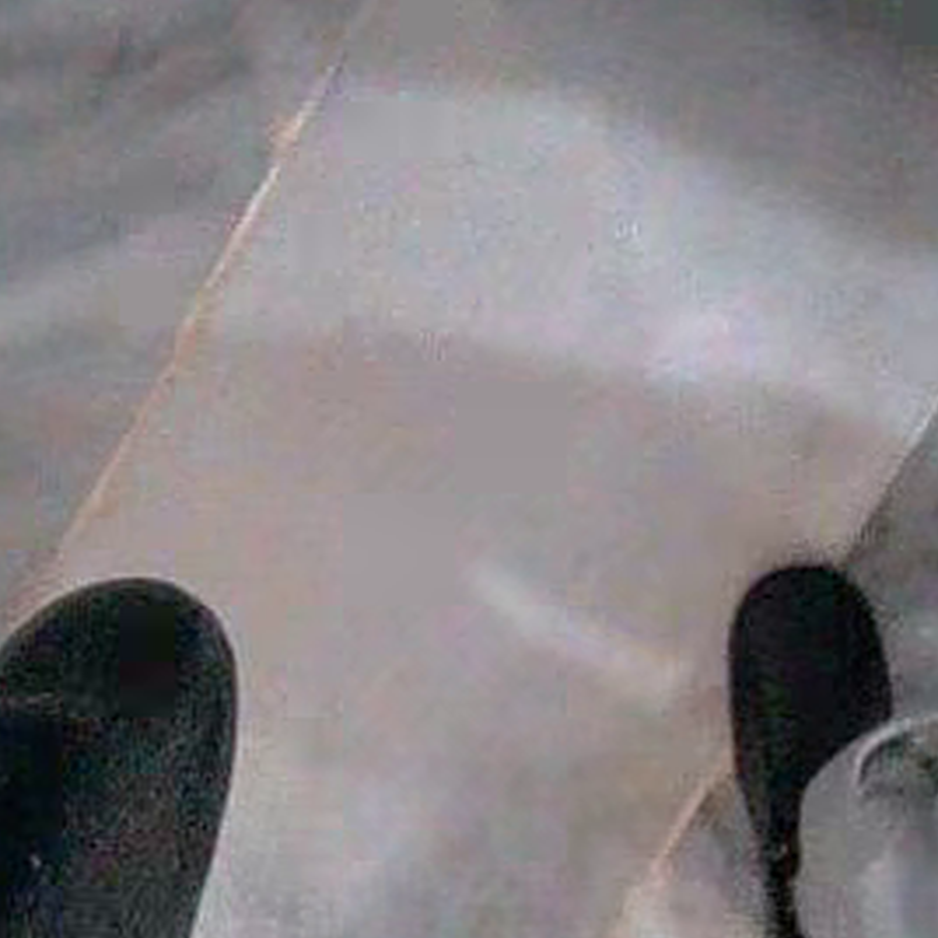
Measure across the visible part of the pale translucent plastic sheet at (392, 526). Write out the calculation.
True size ≈ 29.3 cm
Edge pixels: (152, 401), (723, 698)
Apparent size = √((723 − 152)² + (698 − 401)²) = 644 px
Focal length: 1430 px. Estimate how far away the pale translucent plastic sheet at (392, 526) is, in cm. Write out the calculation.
Distance = focal length × true size ÷ apparent size = 1430 × 29.3 ÷ 644 = 65.1 cm
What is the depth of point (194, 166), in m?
0.644
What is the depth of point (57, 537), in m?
0.662
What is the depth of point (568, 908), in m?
0.643
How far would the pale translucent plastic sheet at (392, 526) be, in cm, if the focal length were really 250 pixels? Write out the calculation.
Distance = focal length × true size ÷ apparent size = 250 × 29.3 ÷ 644 = 11.4 cm
